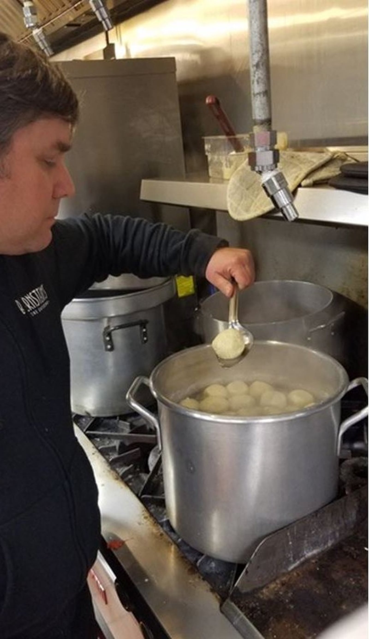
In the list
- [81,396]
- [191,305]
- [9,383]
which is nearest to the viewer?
[9,383]

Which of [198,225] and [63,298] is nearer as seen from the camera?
[63,298]

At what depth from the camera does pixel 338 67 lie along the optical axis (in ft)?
3.57

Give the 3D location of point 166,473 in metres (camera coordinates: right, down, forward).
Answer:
(-0.03, 0.25, 0.88)

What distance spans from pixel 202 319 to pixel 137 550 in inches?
19.4

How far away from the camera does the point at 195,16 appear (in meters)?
1.51

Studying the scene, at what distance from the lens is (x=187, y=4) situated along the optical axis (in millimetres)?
1527

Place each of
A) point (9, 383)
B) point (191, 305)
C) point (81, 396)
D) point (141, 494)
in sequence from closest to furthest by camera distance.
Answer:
1. point (9, 383)
2. point (141, 494)
3. point (81, 396)
4. point (191, 305)

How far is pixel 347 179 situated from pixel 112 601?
0.86 meters

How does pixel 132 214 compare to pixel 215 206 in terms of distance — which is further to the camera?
pixel 132 214

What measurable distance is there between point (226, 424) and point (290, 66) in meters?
0.87

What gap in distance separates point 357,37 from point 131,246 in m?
0.59

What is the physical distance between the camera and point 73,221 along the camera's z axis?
112 cm

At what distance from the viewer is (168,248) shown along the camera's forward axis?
109 centimetres

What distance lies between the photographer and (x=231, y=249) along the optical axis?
1027mm

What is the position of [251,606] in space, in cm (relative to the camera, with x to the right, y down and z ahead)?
(9, 39, 74)

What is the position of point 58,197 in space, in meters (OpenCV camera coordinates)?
(-0.18, -0.17, 0.76)

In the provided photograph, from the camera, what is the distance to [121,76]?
1387 mm

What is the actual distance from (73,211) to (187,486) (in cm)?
85

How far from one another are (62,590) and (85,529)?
0.30ft

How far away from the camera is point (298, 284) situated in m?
1.26

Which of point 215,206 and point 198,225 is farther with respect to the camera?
point 198,225

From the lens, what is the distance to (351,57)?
3.46 ft
